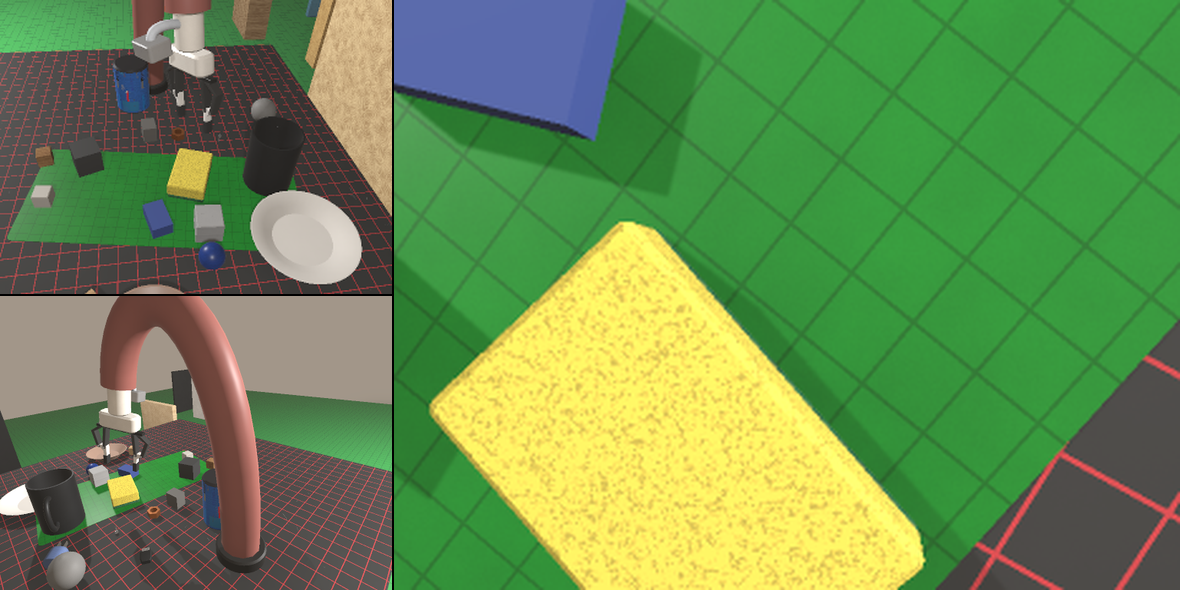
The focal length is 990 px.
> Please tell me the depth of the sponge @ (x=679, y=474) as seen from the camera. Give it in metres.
0.212 m
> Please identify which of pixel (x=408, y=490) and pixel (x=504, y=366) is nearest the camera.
Pixel (x=504, y=366)
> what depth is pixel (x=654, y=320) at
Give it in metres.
0.212 m
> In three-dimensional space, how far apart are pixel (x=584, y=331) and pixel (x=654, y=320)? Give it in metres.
0.016 m
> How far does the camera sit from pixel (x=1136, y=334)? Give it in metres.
0.234 m
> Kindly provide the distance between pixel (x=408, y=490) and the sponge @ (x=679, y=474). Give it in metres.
0.085 m
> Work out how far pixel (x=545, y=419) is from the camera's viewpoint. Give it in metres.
0.214 m
